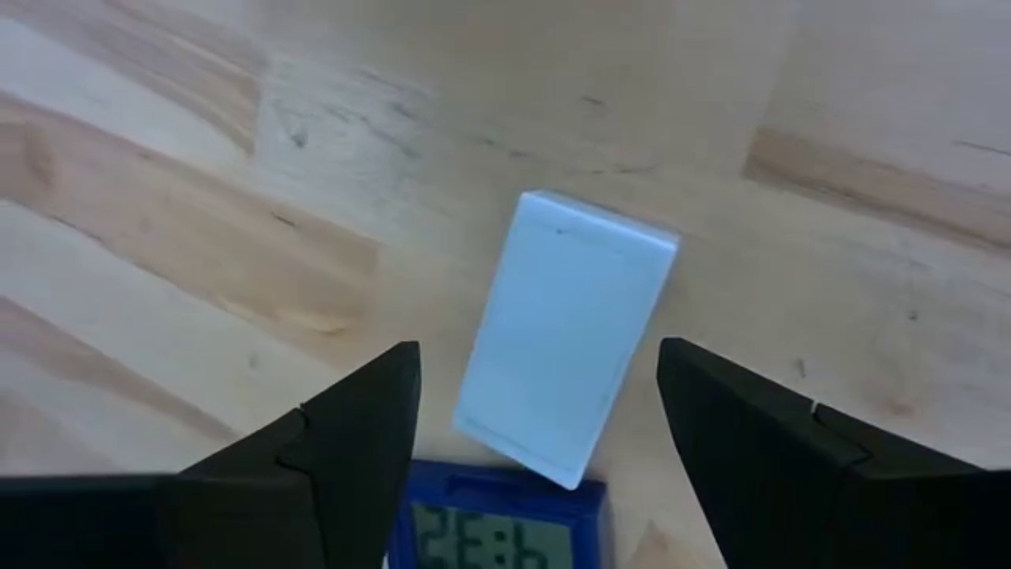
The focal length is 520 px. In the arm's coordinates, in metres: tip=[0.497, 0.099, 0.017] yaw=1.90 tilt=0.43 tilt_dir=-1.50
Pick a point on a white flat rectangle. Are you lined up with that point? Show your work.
White flat rectangle: at (564, 335)
Where the gripper would land: (562, 361)
Gap right in the image ≈ 0.000 m
Gap up in the image ≈ 0.005 m
Image right, in the arm's axes = (cos(yaw), sin(yaw)) = (cos(1.90), sin(1.90)) = (-0.323, 0.946)
Image up, in the arm's axes = (-sin(yaw), cos(yaw)) = (-0.946, -0.323)
Move = gap right · image right + gap up · image up = 0.000 · (-0.323, 0.946) + 0.005 · (-0.946, -0.323) = (-0.005, -0.002) m
Goal = tip + move = (0.497, 0.099) + (-0.005, -0.002) = (0.492, 0.097) m
Distance to move = √((-0.005)² + (-0.002)²) = 0.005 m
Lined up (within 0.02 m)? 0.005 < 0.02, so yes
